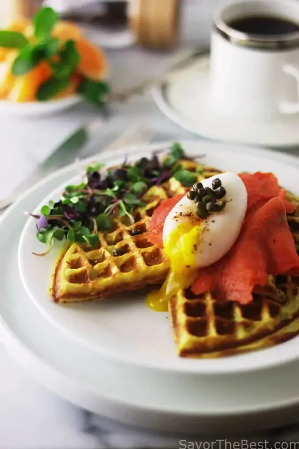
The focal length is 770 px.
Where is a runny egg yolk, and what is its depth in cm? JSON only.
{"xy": [179, 263], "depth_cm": 42.8}
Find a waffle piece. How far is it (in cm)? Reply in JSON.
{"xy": [126, 266], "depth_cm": 44.5}
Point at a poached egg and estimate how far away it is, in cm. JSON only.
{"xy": [199, 237], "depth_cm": 42.4}
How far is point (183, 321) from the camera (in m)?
0.413
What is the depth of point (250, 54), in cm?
56.3
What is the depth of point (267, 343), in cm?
40.3
